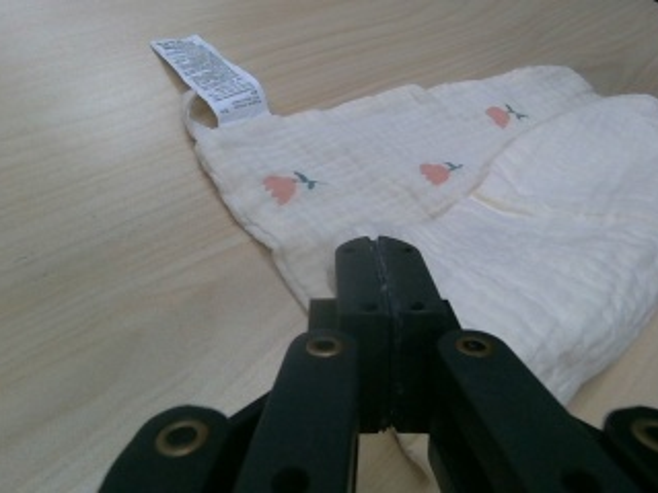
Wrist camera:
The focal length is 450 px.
the spot at 354,278 distance to camera (cm) = 9.2
farther from viewpoint the spot at 167,276 vs the spot at 420,235 = spot at 420,235
depth of the spot at 56,169 (cm) = 19.0
the spot at 167,276 → the spot at 420,235 length (cm) = 10.7
